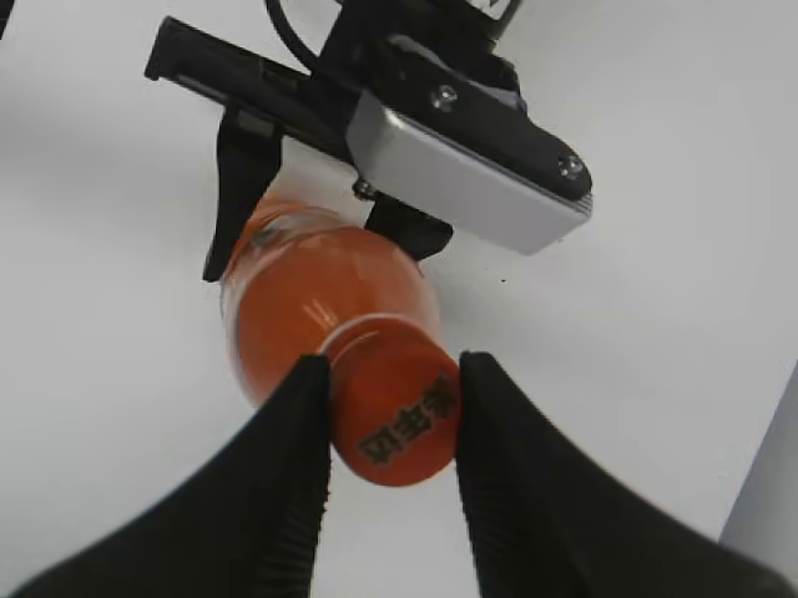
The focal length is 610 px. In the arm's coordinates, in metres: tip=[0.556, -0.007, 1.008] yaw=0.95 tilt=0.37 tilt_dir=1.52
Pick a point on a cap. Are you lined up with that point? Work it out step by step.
Cap: at (399, 417)
Spot straight below the gripper: (395, 405)
Offset right in the picture ≈ -0.002 m
Offset up in the picture ≈ 0.001 m
Picture right, in the arm's axes = (cos(yaw), sin(yaw)) = (cos(0.95), sin(0.95)) = (0.582, 0.813)
Picture up, in the arm's axes = (-sin(yaw), cos(yaw)) = (-0.813, 0.582)
Move = offset right × picture right + offset up × picture up = -0.002 × (0.582, 0.813) + 0.001 × (-0.813, 0.582) = (-0.002, -0.001) m
Goal = tip + move = (0.556, -0.007) + (-0.002, -0.001) = (0.554, -0.008) m
Distance to move = √((-0.002)² + (-0.001)²) = 0.002 m
Lined up (within 0.02 m)? 0.002 < 0.02, so yes
